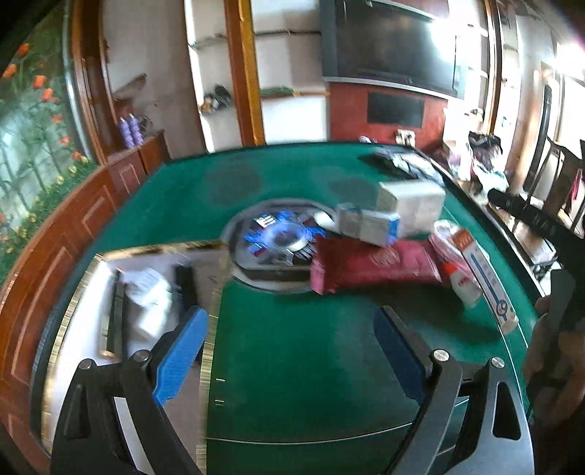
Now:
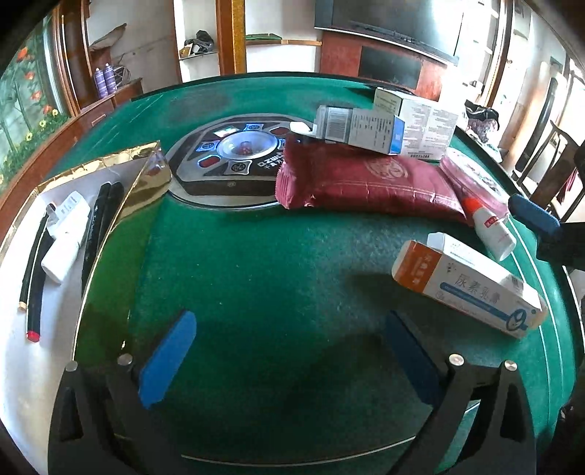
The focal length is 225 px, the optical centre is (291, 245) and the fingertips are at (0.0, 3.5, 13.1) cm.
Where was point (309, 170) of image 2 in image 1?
[332, 265]
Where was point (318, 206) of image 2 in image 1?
[340, 291]
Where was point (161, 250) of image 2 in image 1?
[237, 325]
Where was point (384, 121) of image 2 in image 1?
[382, 223]
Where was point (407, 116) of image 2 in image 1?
[401, 209]
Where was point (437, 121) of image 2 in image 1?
[426, 205]
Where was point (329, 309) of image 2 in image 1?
[352, 363]
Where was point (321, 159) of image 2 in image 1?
[340, 255]
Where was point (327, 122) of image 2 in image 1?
[344, 220]
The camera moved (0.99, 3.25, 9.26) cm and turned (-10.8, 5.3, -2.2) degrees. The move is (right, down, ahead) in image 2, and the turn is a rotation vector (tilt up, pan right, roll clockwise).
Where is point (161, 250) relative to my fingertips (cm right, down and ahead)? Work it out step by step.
Same point in image 1: (237, 325)
Lens distortion: too large to triangulate
Depth by eye ≈ 13.8 cm
Right of the camera ≈ -9.1 cm
Down from the camera ≈ 0.4 cm
From the fingertips = (right, down, depth) - fingertips = (-9.1, 0.4, 13.8) - (0.0, 3.5, 13.1) = (-9.1, -3.1, 0.7) cm
Is that point where the fingertips would close? no
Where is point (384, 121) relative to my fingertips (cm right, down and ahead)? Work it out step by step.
Same point in image 1: (382, 223)
Lens distortion: too large to triangulate
Depth by eye ≈ 15.2 cm
Right of the camera ≈ 7.6 cm
Down from the camera ≈ -10.0 cm
From the fingertips = (right, down, depth) - fingertips = (7.6, -10.0, 15.2) - (0.0, 3.5, 13.1) = (7.6, -13.5, 2.1) cm
Is that point where the fingertips would close? no
